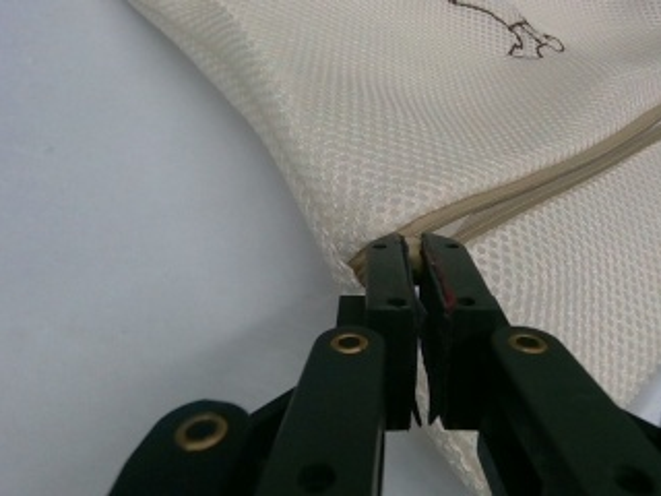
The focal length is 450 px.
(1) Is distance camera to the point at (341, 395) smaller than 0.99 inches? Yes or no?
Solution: no
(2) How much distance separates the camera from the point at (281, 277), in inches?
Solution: approx. 6.6 inches
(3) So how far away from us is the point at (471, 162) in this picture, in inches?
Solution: approx. 6.8 inches
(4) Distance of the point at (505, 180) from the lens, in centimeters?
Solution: approx. 17.2 centimeters
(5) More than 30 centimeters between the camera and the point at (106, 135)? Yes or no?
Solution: no
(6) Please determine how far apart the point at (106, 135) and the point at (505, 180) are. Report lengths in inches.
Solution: approx. 6.5 inches
